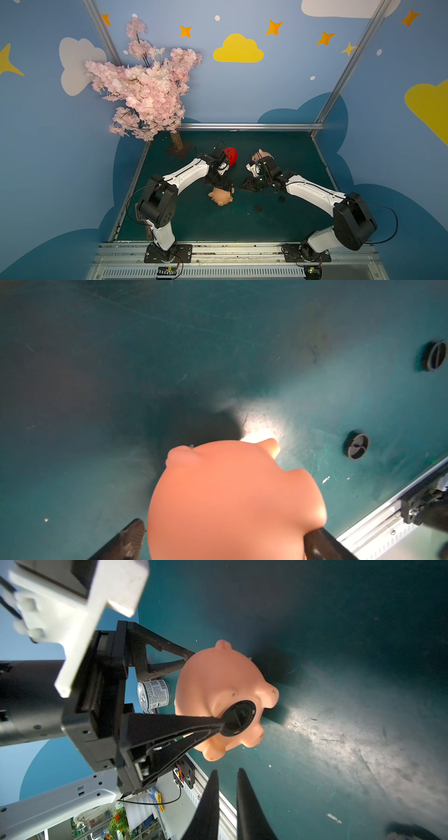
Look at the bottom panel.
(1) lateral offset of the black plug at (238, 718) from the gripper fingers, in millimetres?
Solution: 14 mm to the right, approximately.
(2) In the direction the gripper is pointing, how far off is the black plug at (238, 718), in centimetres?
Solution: 6.5 cm forward.
